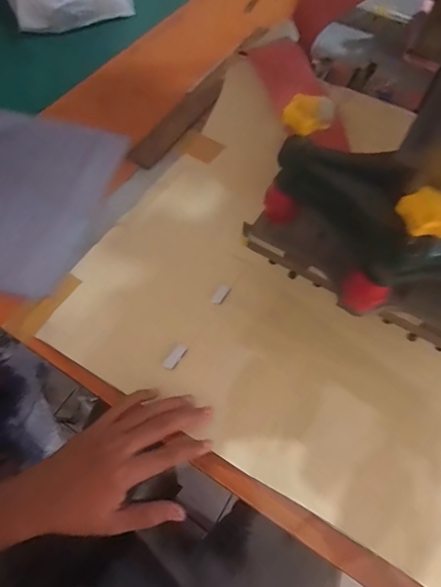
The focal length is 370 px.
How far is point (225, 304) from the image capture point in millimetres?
468

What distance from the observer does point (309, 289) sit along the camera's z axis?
1.606 ft

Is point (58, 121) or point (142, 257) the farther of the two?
point (58, 121)

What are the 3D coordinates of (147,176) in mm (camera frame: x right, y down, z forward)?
(-114, -182, 569)

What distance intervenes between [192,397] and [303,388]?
133mm

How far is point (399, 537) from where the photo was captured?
0.354m

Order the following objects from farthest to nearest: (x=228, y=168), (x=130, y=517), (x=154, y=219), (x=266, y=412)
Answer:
(x=228, y=168), (x=154, y=219), (x=266, y=412), (x=130, y=517)

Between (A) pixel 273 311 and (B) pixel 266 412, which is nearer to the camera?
(B) pixel 266 412

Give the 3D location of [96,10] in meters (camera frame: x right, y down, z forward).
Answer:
(-0.249, -0.571, 0.735)

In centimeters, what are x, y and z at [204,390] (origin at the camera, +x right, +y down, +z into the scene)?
(-1.8, 11.0, 41.1)

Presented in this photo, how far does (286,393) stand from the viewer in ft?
1.399

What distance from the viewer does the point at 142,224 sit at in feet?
1.694

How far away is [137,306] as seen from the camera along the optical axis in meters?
0.449

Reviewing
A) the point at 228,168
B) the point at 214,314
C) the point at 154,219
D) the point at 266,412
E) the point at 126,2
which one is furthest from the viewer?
the point at 126,2

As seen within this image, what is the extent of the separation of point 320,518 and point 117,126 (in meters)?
0.661

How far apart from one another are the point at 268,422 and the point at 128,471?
0.516ft

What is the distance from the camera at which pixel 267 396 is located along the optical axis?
1.387 ft

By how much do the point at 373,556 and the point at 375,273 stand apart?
0.836 ft

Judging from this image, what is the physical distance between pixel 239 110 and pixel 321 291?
0.326 m

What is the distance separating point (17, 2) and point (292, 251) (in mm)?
778

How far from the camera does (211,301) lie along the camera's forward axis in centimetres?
46.6

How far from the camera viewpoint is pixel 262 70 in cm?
56.1

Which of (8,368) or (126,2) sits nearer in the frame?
(126,2)
